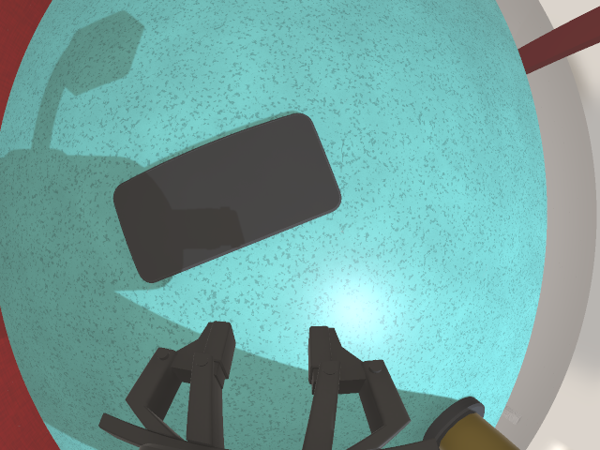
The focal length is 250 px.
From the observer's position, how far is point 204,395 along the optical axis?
0.060 metres

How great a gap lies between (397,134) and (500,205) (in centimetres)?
14.3

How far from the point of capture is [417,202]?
0.186 m

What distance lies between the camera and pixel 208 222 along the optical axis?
0.153 m

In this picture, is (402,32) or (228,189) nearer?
(228,189)

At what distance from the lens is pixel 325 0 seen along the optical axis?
0.169 metres

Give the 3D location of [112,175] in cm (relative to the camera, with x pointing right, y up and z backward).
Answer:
(-13.6, 3.6, -14.7)

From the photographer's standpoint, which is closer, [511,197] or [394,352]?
[394,352]

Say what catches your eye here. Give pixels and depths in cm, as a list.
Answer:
- phone (226, 196): 15.5 cm

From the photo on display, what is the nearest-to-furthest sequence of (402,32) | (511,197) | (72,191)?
(72,191) → (402,32) → (511,197)

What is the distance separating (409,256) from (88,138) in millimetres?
272

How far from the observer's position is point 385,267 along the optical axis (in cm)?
18.3

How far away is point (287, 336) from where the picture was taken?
172 mm

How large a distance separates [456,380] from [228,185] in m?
0.297

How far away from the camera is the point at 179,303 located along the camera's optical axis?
6.25 inches

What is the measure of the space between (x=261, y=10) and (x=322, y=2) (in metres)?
0.058

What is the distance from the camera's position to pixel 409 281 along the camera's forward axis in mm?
187

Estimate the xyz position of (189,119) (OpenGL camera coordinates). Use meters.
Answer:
(-0.077, 0.074, -0.156)
